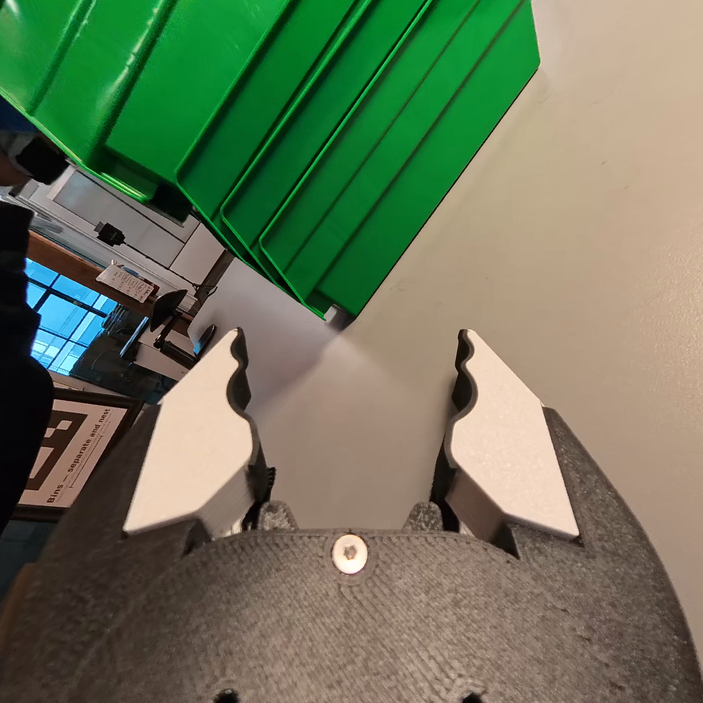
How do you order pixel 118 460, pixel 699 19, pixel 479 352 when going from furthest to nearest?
pixel 699 19 > pixel 479 352 > pixel 118 460

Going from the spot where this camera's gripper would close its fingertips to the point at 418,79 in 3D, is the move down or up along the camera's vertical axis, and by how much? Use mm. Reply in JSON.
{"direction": "up", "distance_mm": 169}

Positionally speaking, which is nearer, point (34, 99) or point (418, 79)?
point (34, 99)

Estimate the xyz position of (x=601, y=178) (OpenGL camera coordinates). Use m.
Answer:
(0.135, 0.093, -0.159)

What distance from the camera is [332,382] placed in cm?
23.7

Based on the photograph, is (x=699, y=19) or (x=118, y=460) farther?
(x=699, y=19)

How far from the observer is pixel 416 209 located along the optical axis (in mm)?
242

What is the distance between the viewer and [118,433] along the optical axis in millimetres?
617

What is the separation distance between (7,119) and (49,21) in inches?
3.26

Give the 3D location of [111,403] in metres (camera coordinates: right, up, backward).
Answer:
(-0.526, -0.115, -0.648)

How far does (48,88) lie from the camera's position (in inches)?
5.49

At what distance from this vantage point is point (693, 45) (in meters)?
0.159

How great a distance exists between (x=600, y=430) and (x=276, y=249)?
191 mm

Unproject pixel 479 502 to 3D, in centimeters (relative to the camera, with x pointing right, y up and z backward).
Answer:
(2.8, -3.3, -6.4)

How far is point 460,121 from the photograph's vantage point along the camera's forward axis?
23.1 centimetres

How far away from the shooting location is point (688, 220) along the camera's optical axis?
12.2 centimetres

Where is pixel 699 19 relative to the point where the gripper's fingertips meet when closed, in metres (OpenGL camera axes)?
(0.196, 0.170, -0.011)

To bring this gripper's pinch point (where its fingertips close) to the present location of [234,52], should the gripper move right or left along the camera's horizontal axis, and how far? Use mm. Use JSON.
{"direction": "left", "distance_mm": 58}

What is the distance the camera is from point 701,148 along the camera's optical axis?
0.433 feet

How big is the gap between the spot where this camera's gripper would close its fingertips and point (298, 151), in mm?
114

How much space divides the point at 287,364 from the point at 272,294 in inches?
7.30

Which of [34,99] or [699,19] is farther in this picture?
[699,19]

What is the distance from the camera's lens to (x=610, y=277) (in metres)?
0.132

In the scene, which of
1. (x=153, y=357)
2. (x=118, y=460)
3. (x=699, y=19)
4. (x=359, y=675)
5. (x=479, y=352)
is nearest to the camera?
(x=359, y=675)

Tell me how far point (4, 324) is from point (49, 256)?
2.996 metres

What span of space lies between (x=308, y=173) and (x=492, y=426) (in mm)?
179

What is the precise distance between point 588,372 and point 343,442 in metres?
0.138
